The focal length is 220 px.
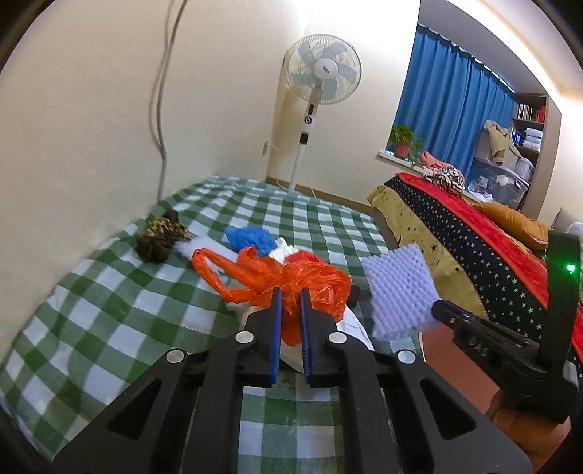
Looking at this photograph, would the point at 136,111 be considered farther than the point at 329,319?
Yes

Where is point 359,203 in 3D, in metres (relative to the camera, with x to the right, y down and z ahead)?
(0.521, -0.270, 1.664)

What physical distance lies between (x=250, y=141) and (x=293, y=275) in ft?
3.008

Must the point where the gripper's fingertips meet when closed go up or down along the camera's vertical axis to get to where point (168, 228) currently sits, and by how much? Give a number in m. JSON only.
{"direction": "up", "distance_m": 0.049}

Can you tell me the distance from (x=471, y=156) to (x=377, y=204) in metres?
1.852

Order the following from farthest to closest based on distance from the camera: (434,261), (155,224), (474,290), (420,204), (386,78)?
(386,78)
(420,204)
(434,261)
(474,290)
(155,224)

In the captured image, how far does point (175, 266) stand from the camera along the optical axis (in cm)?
26.9

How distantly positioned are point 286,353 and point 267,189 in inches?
18.74

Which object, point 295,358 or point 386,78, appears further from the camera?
point 386,78

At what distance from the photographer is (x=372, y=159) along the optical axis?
149.1 centimetres

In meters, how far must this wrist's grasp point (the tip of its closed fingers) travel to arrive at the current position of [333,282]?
0.039

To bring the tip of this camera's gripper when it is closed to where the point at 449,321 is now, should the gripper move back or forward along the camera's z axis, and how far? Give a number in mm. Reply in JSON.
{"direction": "forward", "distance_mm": 21}

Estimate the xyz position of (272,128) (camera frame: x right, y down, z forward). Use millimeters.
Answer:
(-123, -684, 1287)

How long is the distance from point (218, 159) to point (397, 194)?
806 mm

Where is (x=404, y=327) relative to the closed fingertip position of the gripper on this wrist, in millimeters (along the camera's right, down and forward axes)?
(117, 57, 68)

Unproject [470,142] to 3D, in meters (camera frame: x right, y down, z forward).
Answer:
(1.994, -1.076, 1.741)

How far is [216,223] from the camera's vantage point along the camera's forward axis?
0.388 meters

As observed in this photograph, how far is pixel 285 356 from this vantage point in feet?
0.593

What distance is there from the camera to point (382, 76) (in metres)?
1.173

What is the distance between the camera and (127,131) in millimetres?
233

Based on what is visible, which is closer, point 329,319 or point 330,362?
point 330,362

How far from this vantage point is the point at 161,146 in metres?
0.329

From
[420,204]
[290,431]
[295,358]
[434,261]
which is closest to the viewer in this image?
[290,431]

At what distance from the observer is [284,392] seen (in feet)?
0.551

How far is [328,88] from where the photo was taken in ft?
3.477

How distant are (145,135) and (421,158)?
2.160 m

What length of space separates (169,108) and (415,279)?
0.465m
